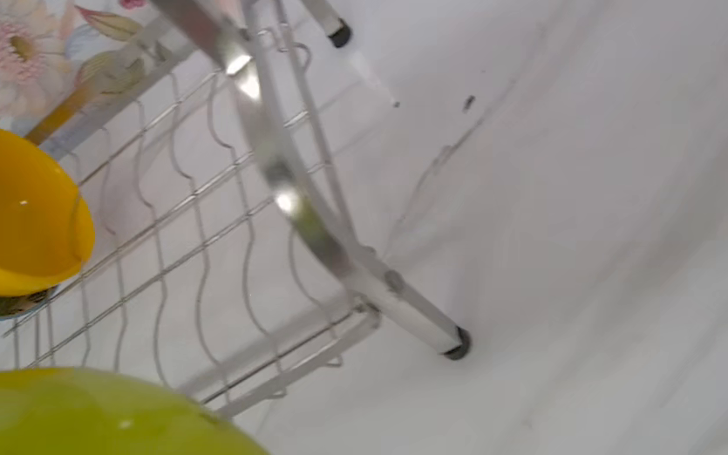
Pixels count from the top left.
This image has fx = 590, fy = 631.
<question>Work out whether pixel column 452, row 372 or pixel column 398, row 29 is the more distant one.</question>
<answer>Pixel column 398, row 29.</answer>
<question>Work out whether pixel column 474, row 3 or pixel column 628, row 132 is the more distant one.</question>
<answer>Pixel column 474, row 3.</answer>
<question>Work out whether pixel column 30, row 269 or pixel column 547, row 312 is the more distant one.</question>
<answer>Pixel column 30, row 269.</answer>
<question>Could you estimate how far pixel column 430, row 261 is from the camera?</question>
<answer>Around 32.4 cm.</answer>
